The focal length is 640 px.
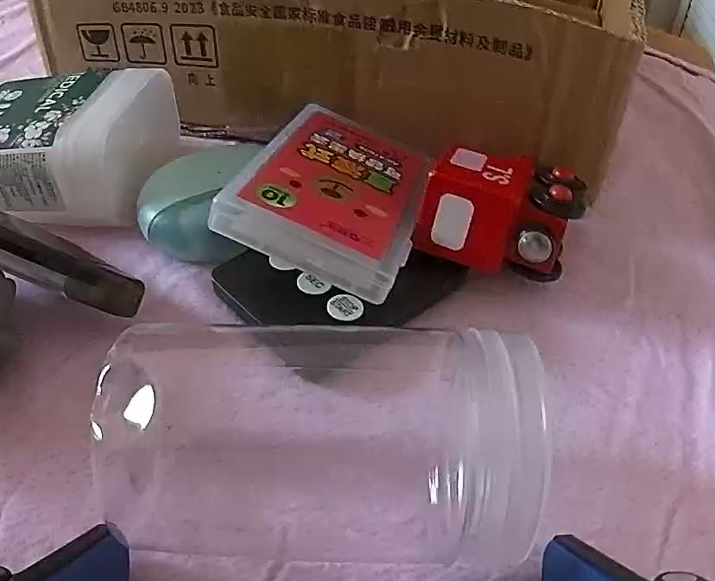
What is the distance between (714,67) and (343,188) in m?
0.337

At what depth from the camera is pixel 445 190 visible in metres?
0.192

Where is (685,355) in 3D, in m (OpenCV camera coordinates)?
(0.109, 0.018, 0.193)

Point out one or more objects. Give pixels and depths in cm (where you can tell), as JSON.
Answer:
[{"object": "red toy truck", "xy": [490, 210], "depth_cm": 19.0}, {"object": "teal case", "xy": [179, 210], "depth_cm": 20.2}, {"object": "black remote", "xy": [334, 305], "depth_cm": 18.7}, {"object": "red card box", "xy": [325, 192], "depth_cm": 19.3}, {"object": "clear jar", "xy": [317, 443]}, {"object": "cardboard box", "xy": [334, 54], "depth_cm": 22.3}]

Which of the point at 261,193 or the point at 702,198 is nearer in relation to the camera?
the point at 261,193

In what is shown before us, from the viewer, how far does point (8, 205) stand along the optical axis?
0.210m

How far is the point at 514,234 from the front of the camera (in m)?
0.192

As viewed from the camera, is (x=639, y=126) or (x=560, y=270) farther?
(x=639, y=126)

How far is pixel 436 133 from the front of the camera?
232 millimetres

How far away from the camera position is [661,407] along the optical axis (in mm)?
178

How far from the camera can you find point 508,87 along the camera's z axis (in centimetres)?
21.1

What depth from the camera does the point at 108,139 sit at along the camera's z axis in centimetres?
19.6

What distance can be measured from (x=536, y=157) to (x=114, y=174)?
0.481 feet

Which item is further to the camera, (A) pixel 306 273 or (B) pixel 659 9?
(B) pixel 659 9

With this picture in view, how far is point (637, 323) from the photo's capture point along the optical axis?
0.663 ft

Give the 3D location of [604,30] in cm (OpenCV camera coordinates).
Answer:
(7.9, -8.6, 18.6)

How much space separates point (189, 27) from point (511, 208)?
0.141 m

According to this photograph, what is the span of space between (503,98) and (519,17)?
31 mm
